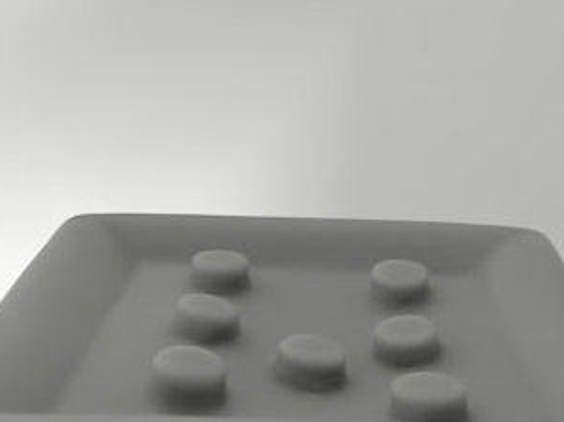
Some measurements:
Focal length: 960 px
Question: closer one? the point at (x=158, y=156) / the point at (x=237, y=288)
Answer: That's the point at (x=237, y=288).

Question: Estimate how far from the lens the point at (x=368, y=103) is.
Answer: I'd say 6.9 inches.

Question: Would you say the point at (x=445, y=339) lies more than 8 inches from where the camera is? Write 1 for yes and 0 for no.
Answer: 0

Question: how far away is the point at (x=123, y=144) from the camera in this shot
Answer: It's roughly 7.0 inches from the lens.

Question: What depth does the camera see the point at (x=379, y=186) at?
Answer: I'd say 7.0 inches.

